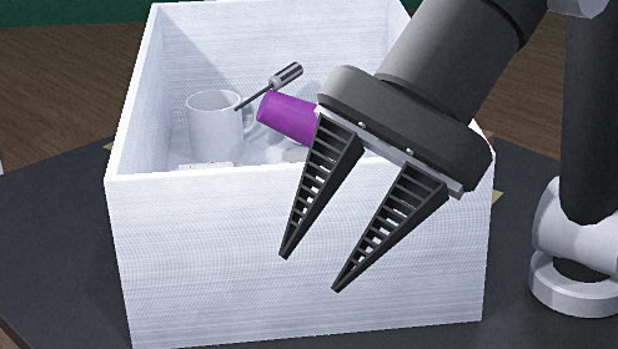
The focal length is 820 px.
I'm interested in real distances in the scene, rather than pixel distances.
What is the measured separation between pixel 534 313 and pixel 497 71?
542mm

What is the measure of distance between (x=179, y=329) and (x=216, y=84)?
0.593m

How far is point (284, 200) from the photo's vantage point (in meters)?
0.852

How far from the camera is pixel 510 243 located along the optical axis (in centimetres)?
109.3

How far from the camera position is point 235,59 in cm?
139.5

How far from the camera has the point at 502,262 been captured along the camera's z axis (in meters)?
1.056

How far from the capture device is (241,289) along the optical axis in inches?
35.52

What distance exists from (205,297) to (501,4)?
20.99 inches

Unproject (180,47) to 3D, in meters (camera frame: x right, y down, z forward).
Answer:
(-0.214, -0.212, 1.378)

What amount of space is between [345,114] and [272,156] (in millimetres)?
840

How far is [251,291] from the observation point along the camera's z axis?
2.966 feet

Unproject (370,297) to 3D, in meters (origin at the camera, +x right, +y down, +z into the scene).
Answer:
(0.069, 0.139, 0.923)

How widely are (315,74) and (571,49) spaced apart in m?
0.666

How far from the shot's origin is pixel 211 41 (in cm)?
137.7

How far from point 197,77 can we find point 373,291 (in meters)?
0.627

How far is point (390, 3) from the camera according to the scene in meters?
1.356

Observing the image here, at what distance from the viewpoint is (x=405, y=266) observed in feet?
2.974

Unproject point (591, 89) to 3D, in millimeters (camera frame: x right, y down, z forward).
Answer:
(281, -85, 807)
